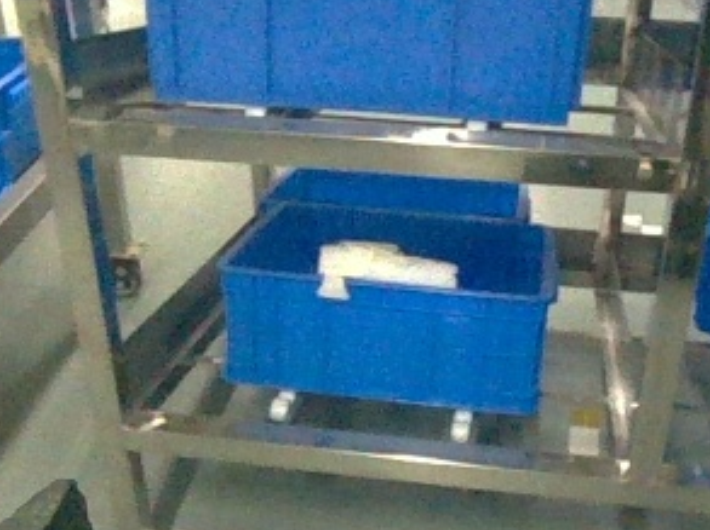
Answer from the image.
Measure the width of the crate at pixel (408, 344) from the image. Reply in plain English.
Answer: Side to side, the width of the crate at pixel (408, 344) is about 0.40 metres.
